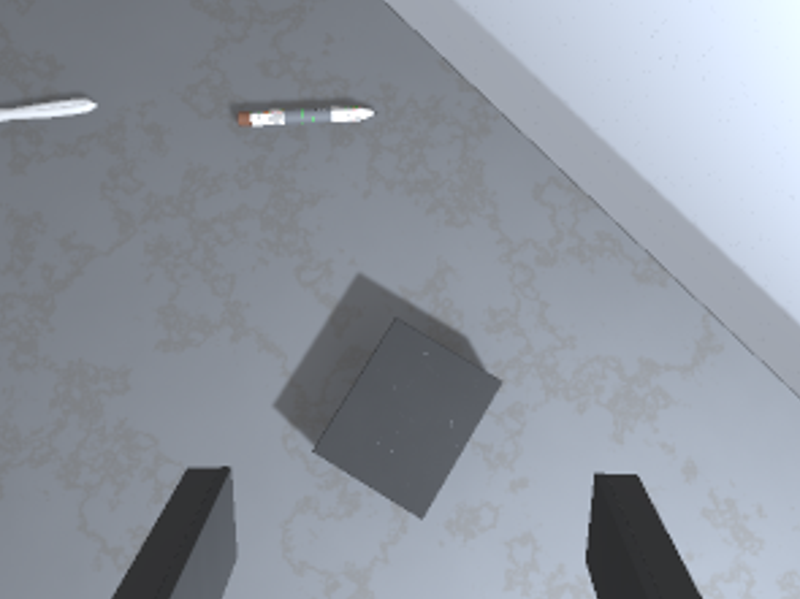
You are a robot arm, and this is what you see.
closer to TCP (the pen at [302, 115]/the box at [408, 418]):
the box
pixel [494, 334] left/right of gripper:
right
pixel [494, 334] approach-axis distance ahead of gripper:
33.4 centimetres
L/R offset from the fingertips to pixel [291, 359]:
8.1 centimetres left
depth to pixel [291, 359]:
46.9 centimetres
